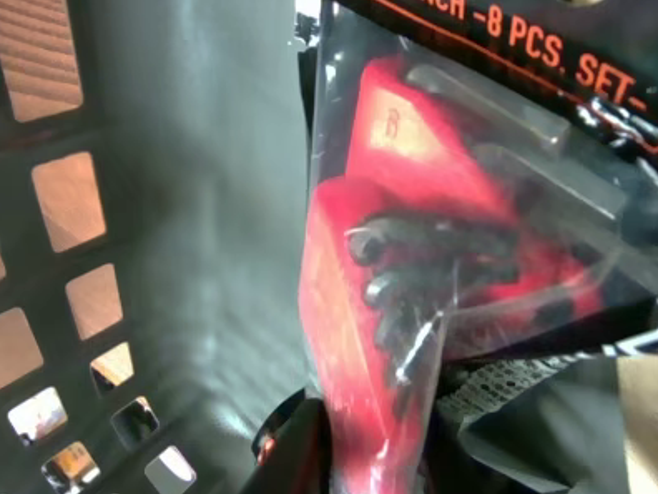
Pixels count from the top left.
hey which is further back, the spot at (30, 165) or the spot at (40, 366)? The spot at (40, 366)
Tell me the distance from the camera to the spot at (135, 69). 10.8 centimeters
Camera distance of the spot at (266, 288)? 14.3 centimeters
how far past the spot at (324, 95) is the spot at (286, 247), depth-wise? 4.1 centimeters
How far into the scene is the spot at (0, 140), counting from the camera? 10.1 centimeters
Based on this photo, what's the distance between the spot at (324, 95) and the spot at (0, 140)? 6.0 centimeters
